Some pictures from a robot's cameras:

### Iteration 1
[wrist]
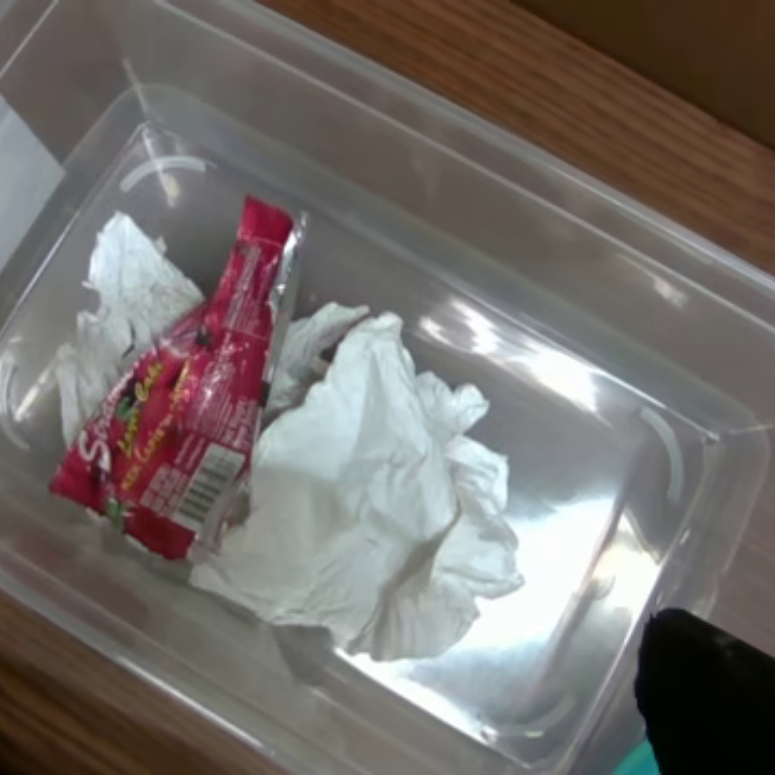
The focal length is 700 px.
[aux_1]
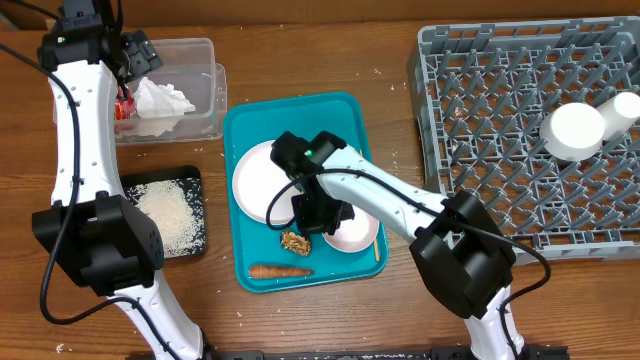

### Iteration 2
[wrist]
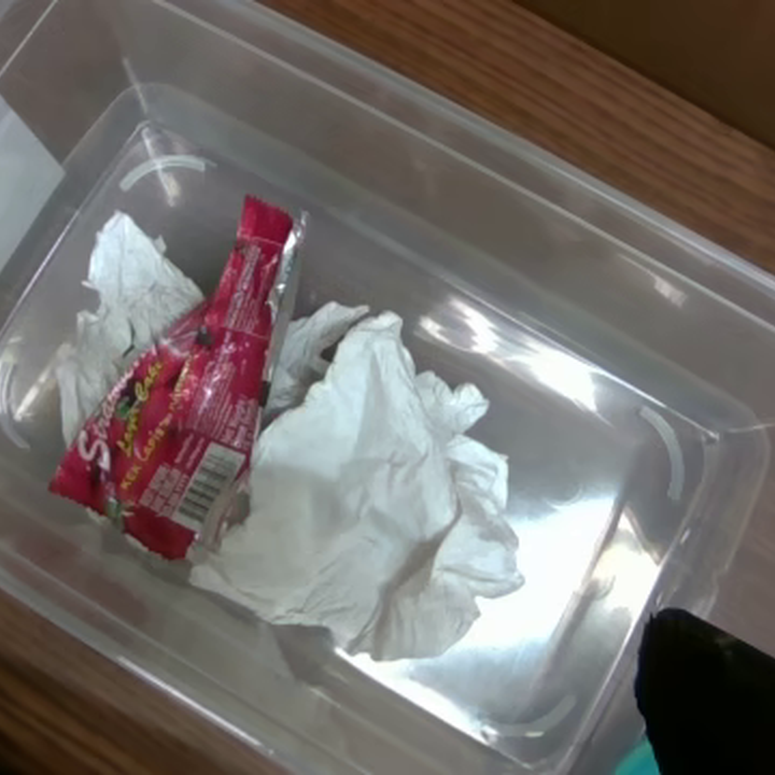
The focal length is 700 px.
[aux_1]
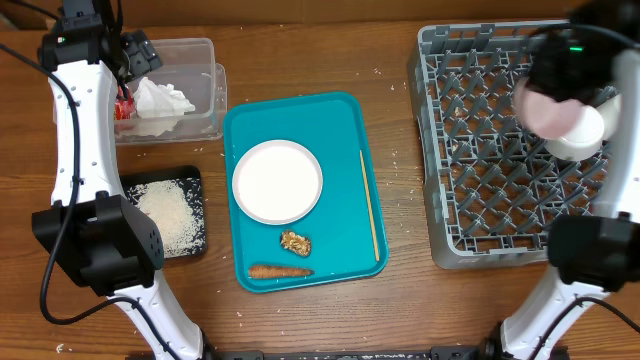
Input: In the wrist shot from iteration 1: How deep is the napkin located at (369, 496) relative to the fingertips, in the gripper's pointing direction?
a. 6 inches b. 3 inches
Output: a
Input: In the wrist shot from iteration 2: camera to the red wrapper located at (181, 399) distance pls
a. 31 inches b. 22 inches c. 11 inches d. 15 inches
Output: c
